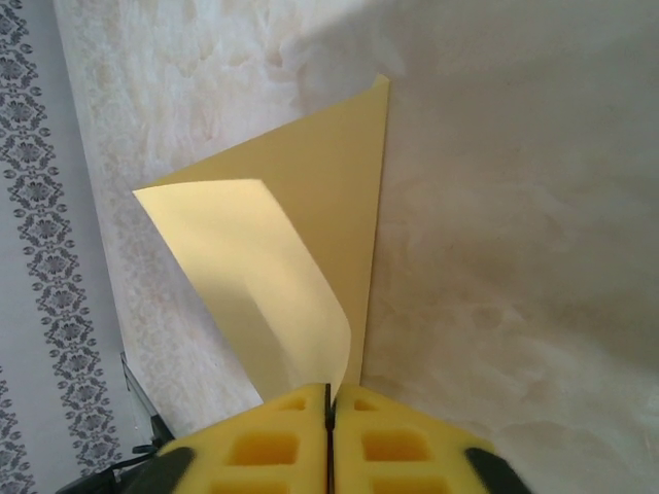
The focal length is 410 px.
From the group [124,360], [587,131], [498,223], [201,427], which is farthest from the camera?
[124,360]

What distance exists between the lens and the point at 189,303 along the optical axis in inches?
13.51

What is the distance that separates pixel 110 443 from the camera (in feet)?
2.45

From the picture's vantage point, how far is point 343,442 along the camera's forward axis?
6.6 cm

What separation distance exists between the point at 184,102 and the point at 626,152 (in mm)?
252

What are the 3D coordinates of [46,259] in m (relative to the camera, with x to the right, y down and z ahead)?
(-0.452, 0.013, 0.641)

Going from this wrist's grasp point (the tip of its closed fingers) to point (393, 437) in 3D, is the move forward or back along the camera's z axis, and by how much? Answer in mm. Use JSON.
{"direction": "back", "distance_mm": 22}

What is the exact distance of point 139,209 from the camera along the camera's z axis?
1.358 ft

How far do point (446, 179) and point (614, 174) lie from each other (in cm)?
4.3

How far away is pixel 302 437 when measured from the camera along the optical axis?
68mm

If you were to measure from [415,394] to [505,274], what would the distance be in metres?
0.06

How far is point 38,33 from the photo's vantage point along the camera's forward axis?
0.60 metres

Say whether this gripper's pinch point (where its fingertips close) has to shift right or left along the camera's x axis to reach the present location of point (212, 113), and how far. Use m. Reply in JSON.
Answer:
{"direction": "left", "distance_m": 0.069}

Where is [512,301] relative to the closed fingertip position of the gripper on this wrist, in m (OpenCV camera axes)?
(0.050, -0.022, 0.018)

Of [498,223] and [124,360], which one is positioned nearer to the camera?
[498,223]

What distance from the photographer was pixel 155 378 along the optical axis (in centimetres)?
52.4

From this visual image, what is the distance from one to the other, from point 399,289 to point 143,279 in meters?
0.40

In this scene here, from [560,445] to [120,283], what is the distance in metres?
0.60

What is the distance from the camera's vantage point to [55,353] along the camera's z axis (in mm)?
667

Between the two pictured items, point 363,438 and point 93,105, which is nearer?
point 363,438

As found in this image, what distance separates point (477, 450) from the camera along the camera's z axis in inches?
2.47

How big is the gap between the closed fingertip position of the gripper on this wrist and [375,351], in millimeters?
72

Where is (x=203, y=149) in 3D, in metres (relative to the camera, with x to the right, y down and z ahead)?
(-0.080, -0.065, 0.257)

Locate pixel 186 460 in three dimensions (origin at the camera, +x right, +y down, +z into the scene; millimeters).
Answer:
(-22, 32, 61)

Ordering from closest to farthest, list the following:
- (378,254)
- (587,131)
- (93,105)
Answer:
(587,131) < (378,254) < (93,105)

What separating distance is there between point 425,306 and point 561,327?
0.04 m

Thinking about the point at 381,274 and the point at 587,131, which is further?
the point at 381,274
